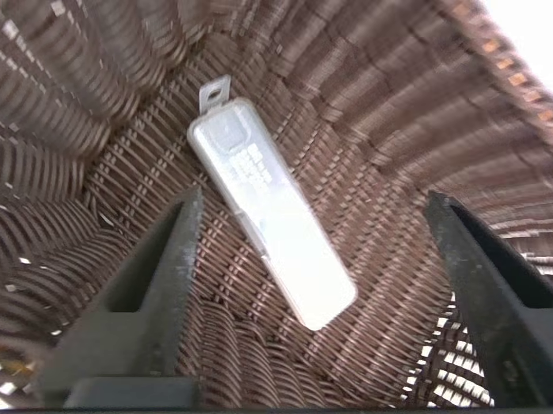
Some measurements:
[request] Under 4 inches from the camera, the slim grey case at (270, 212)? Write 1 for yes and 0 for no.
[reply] 0
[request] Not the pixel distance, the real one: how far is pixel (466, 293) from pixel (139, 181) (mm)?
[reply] About 157 millimeters.
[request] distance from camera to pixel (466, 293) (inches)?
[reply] 4.0 inches from the camera.
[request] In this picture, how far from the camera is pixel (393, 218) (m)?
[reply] Its depth is about 0.242 meters.
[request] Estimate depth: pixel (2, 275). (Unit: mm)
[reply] The depth is 107 millimeters.
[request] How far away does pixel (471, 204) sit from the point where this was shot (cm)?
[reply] 22.9 centimeters from the camera.
